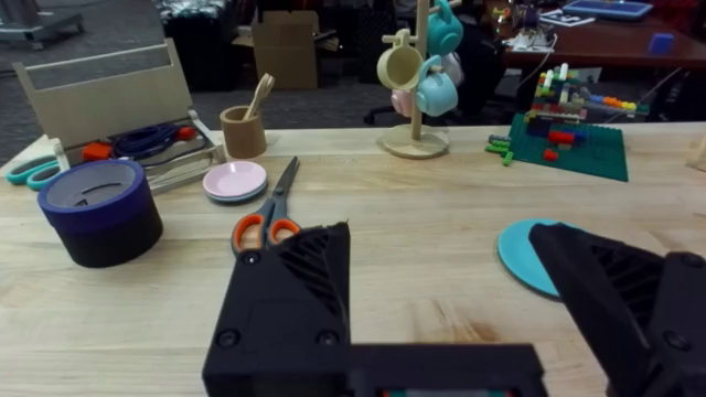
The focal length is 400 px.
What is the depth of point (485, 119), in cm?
257.7
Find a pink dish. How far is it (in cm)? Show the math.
Position in the image: (236, 178)
Endpoints: (203, 179), (266, 179)
Apparent size = 266 - 203 = 63 px
Real size ≈ 8.1 cm
Distance from the camera = focal length * real size / apparent size = 400 * 8.1 / 63 = 51.4 cm
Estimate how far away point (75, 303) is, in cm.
37.6
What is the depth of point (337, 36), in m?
3.243
